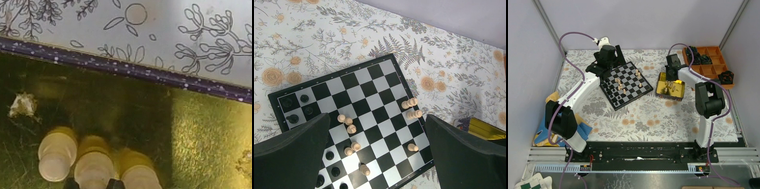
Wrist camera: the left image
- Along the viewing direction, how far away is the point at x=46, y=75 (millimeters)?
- About 175 mm.
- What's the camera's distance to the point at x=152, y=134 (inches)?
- About 7.2 in.
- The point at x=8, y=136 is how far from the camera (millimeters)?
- About 178 mm.
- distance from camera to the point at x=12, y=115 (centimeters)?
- About 17.7 cm.
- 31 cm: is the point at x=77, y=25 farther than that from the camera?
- No.
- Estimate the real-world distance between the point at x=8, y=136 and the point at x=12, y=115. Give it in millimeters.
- About 10 mm.
